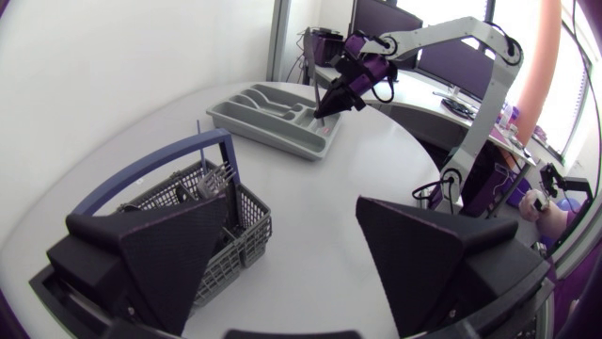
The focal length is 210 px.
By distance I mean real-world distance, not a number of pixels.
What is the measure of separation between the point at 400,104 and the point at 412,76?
0.987 meters

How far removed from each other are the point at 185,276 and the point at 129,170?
0.474ft

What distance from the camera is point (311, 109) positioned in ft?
2.241

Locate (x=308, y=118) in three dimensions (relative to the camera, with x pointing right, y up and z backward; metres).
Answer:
(0.055, 0.116, -0.687)

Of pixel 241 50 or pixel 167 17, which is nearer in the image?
pixel 167 17

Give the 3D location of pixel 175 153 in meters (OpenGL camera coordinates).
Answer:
(-0.114, 0.001, -0.186)

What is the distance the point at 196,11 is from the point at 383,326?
107.4 cm

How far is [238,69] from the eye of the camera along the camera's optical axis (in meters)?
1.073

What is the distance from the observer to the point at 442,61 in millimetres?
1265

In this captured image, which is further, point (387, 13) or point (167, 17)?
point (387, 13)

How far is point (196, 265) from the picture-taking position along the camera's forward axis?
0.230 feet

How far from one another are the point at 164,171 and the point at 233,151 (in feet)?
0.995

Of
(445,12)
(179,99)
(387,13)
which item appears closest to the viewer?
(179,99)

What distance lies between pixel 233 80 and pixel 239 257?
3.299 feet

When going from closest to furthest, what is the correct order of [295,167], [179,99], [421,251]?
1. [421,251]
2. [295,167]
3. [179,99]

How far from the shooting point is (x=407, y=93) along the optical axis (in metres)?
1.213

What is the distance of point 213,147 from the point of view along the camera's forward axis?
1.764 feet

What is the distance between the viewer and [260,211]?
286mm

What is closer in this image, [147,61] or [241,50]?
[147,61]

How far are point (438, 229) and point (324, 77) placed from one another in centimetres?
125.6

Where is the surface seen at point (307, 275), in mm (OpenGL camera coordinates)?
(24, -198, -308)

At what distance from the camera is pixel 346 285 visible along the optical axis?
0.973 feet

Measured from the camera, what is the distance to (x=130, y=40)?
17.87 inches
